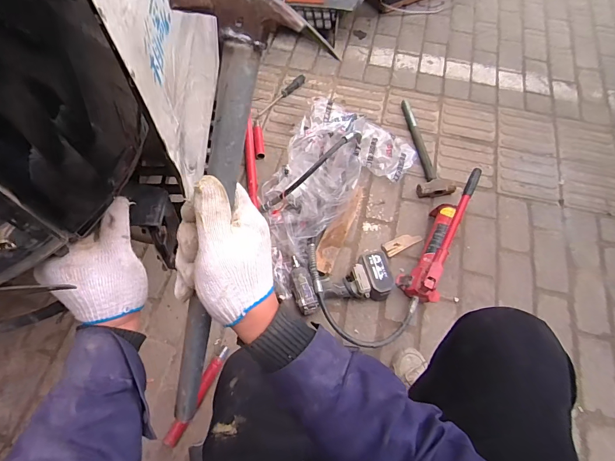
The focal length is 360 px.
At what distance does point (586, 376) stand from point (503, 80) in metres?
1.064

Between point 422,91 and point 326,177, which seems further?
point 422,91

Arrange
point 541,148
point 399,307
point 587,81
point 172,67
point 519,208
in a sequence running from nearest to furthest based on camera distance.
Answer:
point 172,67 < point 399,307 < point 519,208 < point 541,148 < point 587,81

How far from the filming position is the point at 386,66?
1441 millimetres

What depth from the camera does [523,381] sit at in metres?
0.415

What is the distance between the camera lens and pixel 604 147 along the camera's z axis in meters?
1.257

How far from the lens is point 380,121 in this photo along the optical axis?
50.85 inches

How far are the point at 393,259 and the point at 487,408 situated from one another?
62.2cm

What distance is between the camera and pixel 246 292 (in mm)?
307

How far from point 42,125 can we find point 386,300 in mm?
859

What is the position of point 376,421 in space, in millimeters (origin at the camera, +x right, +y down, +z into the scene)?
(66, 181, 339)

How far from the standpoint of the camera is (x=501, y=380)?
1.397 ft

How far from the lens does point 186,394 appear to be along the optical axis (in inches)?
16.20

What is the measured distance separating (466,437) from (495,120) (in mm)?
1225

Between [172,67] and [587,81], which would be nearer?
[172,67]

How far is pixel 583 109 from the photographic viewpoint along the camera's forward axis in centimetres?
136.6

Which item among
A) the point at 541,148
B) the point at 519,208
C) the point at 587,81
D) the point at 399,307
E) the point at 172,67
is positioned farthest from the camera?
the point at 587,81

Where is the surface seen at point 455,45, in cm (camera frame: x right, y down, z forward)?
(60.0, -74.9, 149.2)

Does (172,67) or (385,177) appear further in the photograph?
(385,177)

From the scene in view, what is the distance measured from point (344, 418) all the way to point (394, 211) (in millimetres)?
846

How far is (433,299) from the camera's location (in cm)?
96.7

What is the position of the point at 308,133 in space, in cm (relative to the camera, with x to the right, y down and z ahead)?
(0.3, -29.7, 110.4)

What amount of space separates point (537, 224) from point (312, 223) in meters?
0.681
